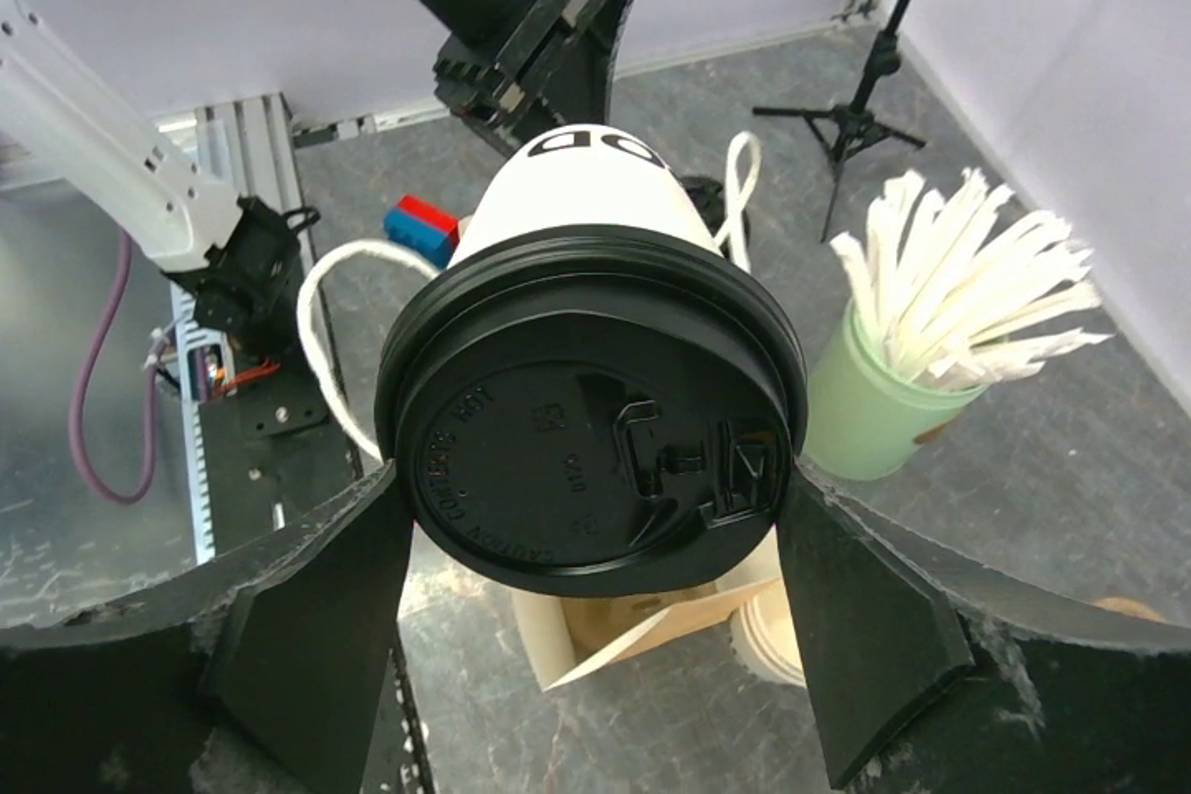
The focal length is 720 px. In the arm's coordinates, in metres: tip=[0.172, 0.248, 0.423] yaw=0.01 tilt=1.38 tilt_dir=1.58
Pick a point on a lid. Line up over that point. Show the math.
Lid: pixel (593, 389)
Going straight down, the gripper lands at: (594, 479)
Offset right in the picture ~ -0.001 m
Offset up in the picture ~ 0.007 m
Picture right, in the arm's axes = (cos(yaw), sin(yaw)) = (cos(0.01), sin(0.01)) = (1.000, 0.010)
Picture up, in the arm's axes = (-sin(yaw), cos(yaw)) = (-0.010, 1.000)
Move = offset right * picture right + offset up * picture up = -0.001 * (1.000, 0.010) + 0.007 * (-0.010, 1.000) = (-0.001, 0.007) m
Target = tip + move = (0.172, 0.248) + (-0.001, 0.007) = (0.171, 0.255) m
Length of the move = sqrt((-0.001)**2 + 0.007**2) = 0.007 m
Lined up before moving (within 0.02 m)? 0.007 < 0.02, so yes
